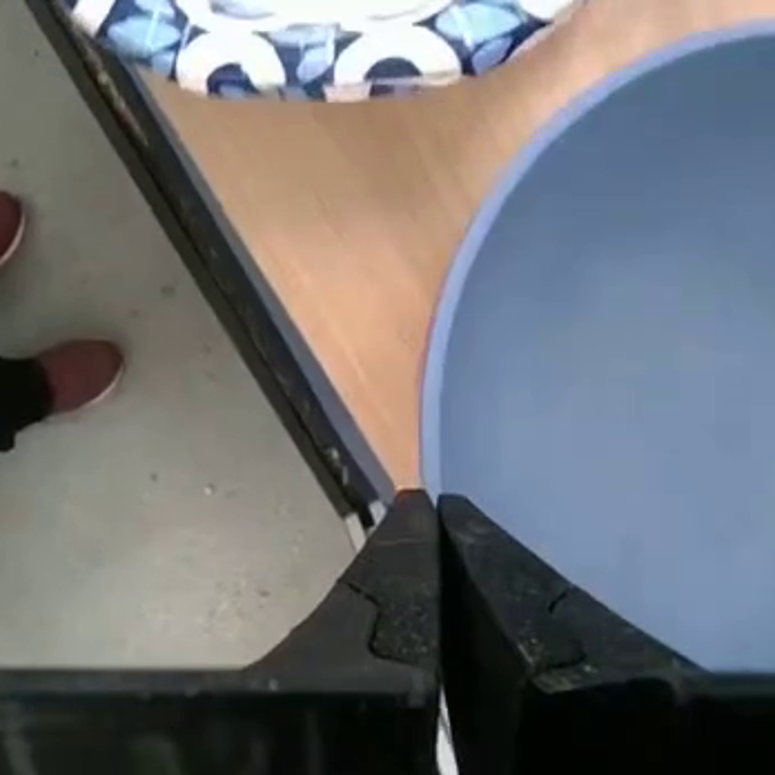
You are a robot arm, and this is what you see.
Move the end effector until it points at the blue-rimmed bowl located at column 292, row 47 — how far in each direction, sideways and vertical? Use centimeters.
=> left 2.7; up 7.4
What is the projected distance from the fingertips to the blue-rimmed bowl located at column 292, row 47 along the approach direction? Use centimeters. Leave out the unit.
=> 7.7
